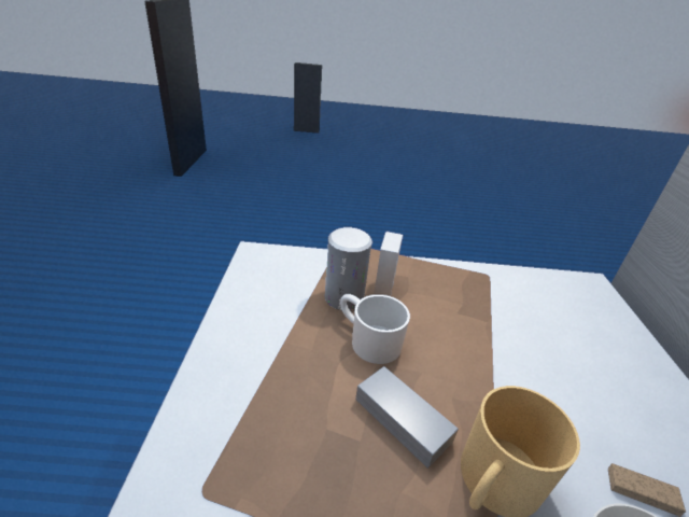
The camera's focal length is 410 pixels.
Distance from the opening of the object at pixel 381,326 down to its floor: 58 millimeters
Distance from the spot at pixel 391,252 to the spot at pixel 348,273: 76 millimeters
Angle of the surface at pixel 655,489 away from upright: 90 degrees
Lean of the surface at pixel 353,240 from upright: 90 degrees
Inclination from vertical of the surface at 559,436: 1 degree
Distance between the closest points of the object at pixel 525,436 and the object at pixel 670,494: 75 millimeters
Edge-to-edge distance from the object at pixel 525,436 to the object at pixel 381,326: 143 millimeters
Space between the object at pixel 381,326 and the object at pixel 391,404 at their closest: 27 millimeters
